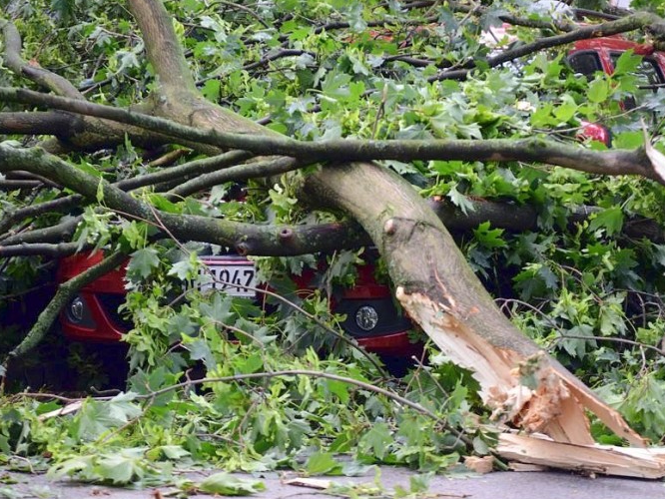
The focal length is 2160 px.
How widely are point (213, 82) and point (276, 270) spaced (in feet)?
7.41

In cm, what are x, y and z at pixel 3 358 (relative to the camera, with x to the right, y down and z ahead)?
(-179, 59, 1175)

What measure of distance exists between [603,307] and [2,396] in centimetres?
294

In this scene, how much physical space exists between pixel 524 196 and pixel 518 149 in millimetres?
1493

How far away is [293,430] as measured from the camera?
25.6 ft

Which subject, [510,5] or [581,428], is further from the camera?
[510,5]

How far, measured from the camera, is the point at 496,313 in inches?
315

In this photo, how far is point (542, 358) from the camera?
7069 millimetres

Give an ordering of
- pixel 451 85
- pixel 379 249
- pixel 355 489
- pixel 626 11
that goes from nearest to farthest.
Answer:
pixel 355 489 → pixel 379 249 → pixel 451 85 → pixel 626 11

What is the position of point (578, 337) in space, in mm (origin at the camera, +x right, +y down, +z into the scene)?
(1031, 370, 9051)

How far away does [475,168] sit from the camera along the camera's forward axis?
999 centimetres

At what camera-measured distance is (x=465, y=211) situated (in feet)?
31.5

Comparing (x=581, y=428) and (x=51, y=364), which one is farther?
(x=51, y=364)

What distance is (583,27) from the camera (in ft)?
43.6

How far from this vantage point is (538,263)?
9870 millimetres

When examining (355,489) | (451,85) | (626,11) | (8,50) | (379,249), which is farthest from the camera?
(626,11)

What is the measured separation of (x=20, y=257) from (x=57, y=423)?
3.74 metres

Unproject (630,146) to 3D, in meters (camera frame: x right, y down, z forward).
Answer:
(1.29, -0.45, 9.39)

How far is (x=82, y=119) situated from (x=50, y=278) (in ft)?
3.10

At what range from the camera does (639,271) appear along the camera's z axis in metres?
10.5

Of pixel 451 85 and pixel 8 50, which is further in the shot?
pixel 8 50

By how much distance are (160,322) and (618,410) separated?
1998 millimetres

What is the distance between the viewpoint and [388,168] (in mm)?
9664
